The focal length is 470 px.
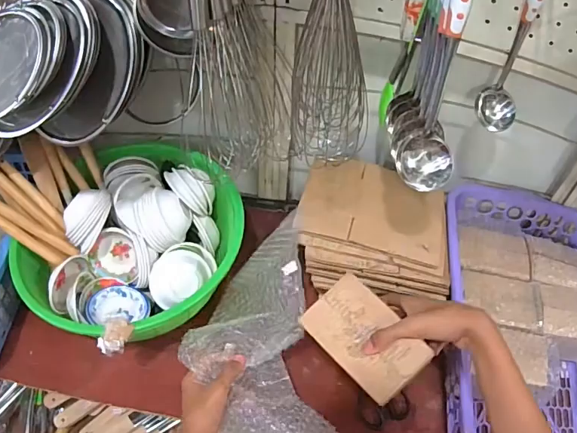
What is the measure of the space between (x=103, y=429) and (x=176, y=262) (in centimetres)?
54.2

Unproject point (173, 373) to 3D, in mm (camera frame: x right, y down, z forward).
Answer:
(-167, 226, 635)

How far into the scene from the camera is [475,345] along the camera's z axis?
17.26 inches

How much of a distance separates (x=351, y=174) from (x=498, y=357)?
36.6 centimetres

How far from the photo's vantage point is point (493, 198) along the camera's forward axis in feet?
2.49

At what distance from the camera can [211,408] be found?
0.49m

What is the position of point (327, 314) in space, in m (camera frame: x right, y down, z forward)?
(0.043, 0.107, 0.501)

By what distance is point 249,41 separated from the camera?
0.57 m

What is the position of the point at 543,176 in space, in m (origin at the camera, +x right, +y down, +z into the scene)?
(0.442, -0.089, 0.724)

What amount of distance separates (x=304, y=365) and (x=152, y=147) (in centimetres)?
45.1

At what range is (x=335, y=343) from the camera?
1.594 ft

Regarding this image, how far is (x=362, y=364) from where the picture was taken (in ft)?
1.54

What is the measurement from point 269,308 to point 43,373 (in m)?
0.38

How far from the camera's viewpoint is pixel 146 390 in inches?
24.59

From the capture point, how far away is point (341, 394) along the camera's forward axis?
627 millimetres

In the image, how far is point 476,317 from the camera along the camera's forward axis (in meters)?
0.44
